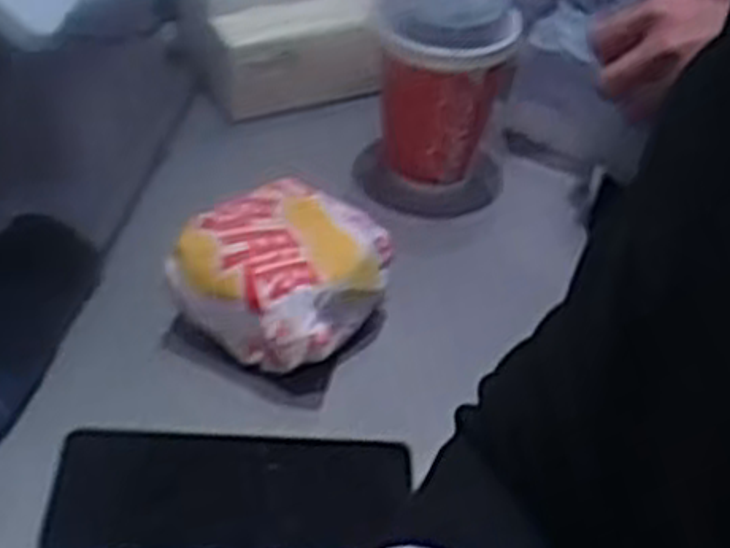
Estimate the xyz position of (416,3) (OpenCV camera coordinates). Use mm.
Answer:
(30, -156, 700)

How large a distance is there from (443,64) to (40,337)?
0.910 ft

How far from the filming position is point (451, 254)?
0.726m

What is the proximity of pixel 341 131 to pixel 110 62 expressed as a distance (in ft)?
0.561

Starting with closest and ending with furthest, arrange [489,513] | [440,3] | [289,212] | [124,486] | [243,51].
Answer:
1. [489,513]
2. [124,486]
3. [289,212]
4. [440,3]
5. [243,51]

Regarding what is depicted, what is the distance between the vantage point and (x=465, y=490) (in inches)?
16.09

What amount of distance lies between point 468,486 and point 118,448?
0.717 ft

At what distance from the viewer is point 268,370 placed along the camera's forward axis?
2.004 feet

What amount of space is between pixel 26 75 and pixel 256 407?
0.781ft

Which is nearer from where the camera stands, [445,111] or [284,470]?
[284,470]

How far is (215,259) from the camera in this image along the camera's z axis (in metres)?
0.601

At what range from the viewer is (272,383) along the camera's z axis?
612mm

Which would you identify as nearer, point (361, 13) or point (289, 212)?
point (289, 212)

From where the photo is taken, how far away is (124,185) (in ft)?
2.828

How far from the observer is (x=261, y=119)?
31.63 inches

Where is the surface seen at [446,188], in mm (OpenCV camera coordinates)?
(50, -53, 747)

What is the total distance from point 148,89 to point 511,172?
24.0cm

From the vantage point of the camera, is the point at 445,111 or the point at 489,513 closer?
the point at 489,513

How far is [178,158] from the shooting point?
76.4cm

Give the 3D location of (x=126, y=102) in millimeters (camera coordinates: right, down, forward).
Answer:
(-152, -109, 781)

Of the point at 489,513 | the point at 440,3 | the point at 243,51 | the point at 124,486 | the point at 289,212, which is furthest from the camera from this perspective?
the point at 243,51

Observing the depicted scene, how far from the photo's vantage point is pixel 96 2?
661 mm

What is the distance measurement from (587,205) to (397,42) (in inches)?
6.23
